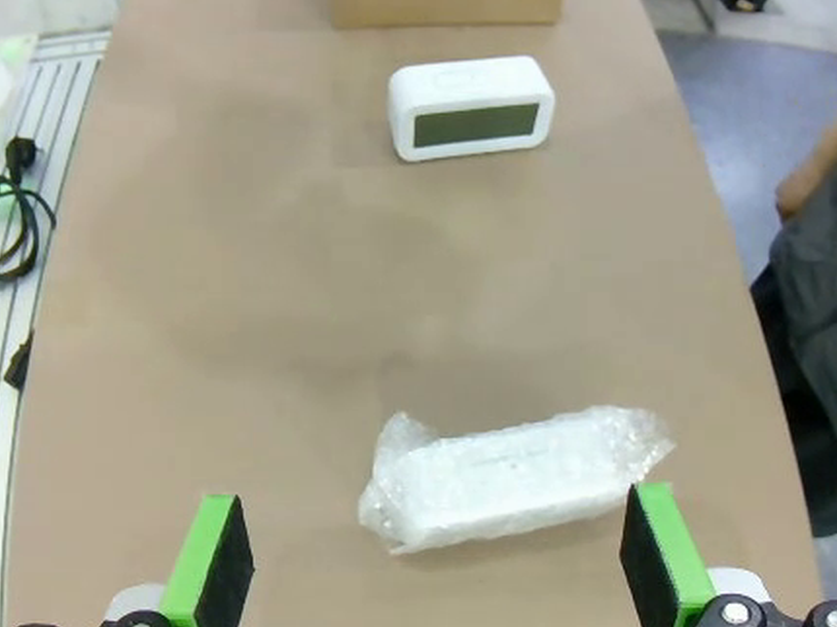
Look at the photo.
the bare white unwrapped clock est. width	0.082 m
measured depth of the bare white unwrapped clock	0.571 m
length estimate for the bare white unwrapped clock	0.140 m
